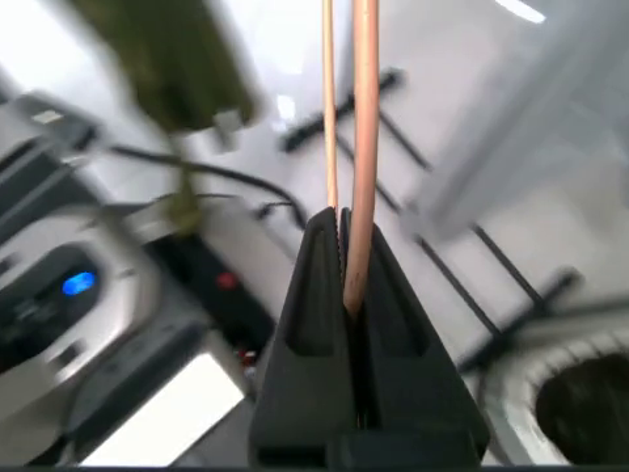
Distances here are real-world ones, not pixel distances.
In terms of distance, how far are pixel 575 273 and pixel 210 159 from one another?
101.3cm

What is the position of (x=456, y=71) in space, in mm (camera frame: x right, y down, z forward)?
(423, -490, 1265)

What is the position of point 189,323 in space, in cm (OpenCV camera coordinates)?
(-11.4, 8.0, 38.4)

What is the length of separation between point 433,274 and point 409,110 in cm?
47.7

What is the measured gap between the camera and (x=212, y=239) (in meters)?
0.828

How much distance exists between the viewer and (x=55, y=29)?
119.9 centimetres

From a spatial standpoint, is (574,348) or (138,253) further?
(574,348)

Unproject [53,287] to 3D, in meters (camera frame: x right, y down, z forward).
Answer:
(-0.248, 0.049, 0.392)

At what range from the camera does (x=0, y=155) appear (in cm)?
38.8

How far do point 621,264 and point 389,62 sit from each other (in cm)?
84.2

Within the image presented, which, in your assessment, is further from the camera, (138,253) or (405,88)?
(405,88)

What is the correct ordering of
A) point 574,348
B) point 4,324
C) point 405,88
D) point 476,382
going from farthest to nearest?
point 405,88
point 476,382
point 574,348
point 4,324

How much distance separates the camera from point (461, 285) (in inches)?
43.21

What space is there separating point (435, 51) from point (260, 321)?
98.6 centimetres

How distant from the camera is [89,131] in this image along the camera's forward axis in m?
1.113

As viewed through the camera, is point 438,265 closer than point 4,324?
No

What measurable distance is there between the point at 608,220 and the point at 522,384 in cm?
76.5

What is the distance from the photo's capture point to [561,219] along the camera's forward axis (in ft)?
3.774

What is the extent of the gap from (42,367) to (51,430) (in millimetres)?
55

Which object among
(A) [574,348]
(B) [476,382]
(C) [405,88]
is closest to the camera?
(A) [574,348]

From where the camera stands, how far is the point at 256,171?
1.143 metres

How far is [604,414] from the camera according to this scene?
3.361ft

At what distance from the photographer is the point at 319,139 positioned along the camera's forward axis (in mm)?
1170
